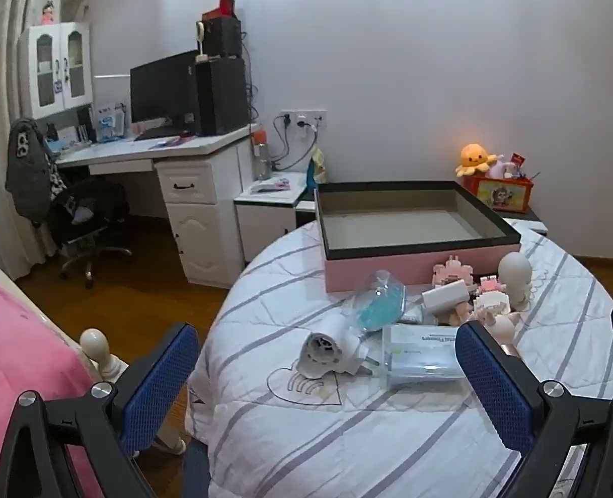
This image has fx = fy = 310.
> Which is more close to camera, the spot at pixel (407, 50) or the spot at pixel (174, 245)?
the spot at pixel (407, 50)
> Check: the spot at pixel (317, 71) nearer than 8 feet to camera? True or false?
true
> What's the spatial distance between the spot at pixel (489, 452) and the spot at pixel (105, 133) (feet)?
about 8.3 feet
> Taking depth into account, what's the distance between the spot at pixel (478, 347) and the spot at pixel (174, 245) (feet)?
about 6.8 feet
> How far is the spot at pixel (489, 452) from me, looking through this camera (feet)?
about 0.6 feet
